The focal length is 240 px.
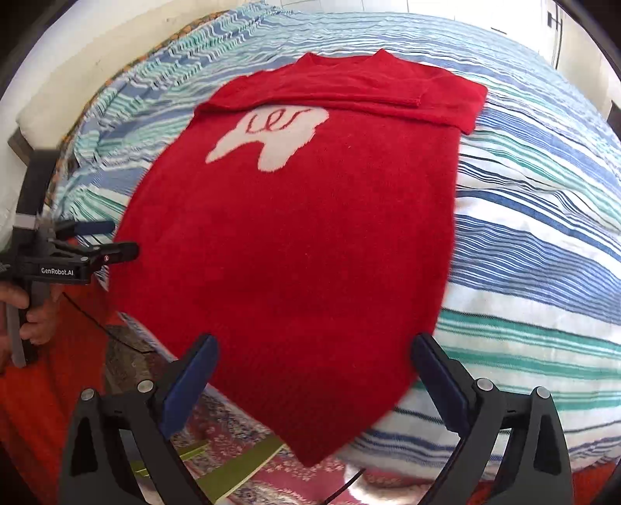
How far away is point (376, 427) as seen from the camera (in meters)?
0.10

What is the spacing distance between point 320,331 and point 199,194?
0.509ft

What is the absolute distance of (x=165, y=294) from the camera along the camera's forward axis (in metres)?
0.15

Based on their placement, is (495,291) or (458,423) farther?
(495,291)

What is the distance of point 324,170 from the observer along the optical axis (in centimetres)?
16.3

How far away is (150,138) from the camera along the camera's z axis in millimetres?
338

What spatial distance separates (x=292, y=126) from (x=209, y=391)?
227 millimetres

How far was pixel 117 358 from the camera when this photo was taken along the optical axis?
0.74 m

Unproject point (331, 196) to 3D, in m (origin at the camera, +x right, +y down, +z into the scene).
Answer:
(0.012, -0.046, 0.152)

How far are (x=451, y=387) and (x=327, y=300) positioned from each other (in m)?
0.08

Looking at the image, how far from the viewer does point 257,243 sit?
5.87 inches

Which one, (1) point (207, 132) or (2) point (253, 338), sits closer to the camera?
(2) point (253, 338)

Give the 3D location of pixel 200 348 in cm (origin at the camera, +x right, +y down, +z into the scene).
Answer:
(-4.7, 3.4, 8.8)

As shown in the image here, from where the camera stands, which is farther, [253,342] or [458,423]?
[253,342]

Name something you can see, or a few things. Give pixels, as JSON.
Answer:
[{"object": "patterned pink rug", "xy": [294, 478]}, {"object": "white wall", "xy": [78, 65]}, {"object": "striped bedspread", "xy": [535, 217]}, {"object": "thin black cable", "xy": [342, 489]}]

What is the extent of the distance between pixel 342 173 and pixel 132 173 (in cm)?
33.9

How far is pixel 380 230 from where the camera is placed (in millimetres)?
136

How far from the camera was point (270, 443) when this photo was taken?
0.41 m
